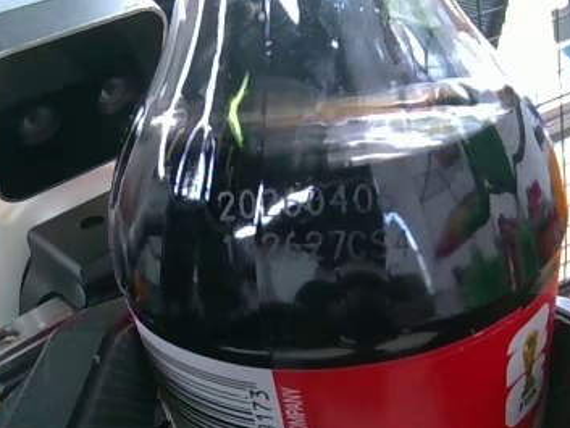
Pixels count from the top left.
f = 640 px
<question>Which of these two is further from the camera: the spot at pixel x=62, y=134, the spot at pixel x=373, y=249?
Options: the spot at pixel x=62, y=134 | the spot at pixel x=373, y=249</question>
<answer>the spot at pixel x=62, y=134</answer>
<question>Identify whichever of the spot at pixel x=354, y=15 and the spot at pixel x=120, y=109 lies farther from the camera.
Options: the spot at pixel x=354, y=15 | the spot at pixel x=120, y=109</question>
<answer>the spot at pixel x=120, y=109</answer>
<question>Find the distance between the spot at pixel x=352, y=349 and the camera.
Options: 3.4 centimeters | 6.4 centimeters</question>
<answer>6.4 centimeters</answer>
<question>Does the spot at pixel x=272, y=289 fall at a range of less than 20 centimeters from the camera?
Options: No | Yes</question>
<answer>Yes</answer>
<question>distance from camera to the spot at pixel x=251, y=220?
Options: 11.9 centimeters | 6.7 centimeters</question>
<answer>6.7 centimeters</answer>
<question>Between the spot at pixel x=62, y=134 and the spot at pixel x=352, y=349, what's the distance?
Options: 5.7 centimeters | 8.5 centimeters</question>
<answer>8.5 centimeters</answer>
